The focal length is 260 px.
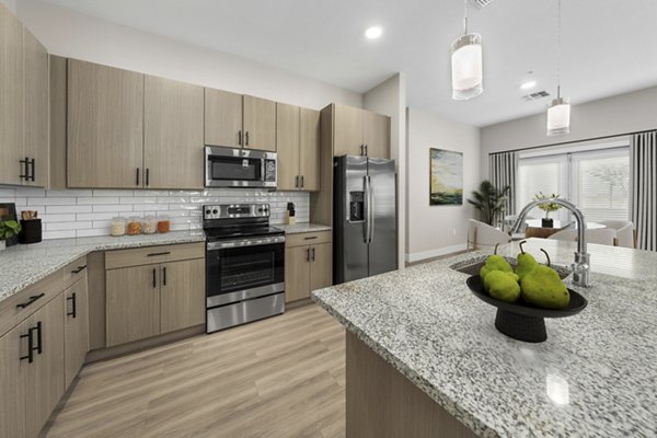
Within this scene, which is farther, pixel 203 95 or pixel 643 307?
pixel 203 95

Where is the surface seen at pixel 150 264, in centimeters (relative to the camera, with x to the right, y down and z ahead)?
(-146, 37, 214)

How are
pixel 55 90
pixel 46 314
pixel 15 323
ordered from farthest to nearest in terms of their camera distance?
pixel 55 90 > pixel 46 314 > pixel 15 323

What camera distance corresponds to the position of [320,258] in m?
3.10

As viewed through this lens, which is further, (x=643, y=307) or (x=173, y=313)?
(x=173, y=313)

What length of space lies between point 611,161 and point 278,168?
5848 millimetres

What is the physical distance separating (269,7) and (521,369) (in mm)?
3018

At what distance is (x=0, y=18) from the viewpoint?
1533 millimetres

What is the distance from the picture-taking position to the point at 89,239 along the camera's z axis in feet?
7.45

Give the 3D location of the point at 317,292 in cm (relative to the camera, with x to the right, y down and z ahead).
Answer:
(-5, 30, 107)

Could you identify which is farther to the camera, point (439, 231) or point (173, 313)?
point (439, 231)

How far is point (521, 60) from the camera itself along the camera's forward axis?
3.26 meters

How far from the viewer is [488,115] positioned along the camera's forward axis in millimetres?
5348

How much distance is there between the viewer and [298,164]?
3.23 m

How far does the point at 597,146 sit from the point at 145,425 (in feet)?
23.5

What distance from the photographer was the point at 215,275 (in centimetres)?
241

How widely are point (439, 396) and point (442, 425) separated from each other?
0.25 m

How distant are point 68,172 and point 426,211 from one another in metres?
5.24

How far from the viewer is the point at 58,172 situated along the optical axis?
2.09 m

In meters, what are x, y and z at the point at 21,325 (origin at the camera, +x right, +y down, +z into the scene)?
(-1.40, 0.49, 1.19)

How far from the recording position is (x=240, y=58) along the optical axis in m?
3.17

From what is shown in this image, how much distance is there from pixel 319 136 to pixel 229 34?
4.65 ft

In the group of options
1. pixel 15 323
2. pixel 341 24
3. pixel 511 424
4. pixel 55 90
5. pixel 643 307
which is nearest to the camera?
pixel 511 424
